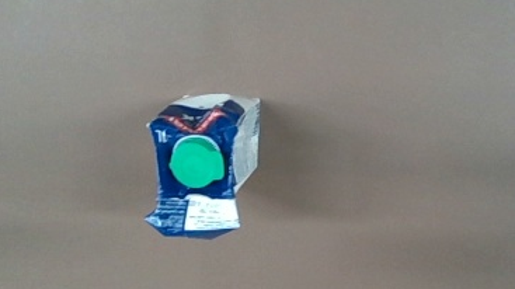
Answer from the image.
I'm curious how wide the green cap at <197, 162> is.
a. 10mm
b. 36mm
c. 19mm
b
What's the distance to the green cap at <197, 162> from the camera position?
a. 186mm
b. 99mm
c. 660mm
d. 350mm
d
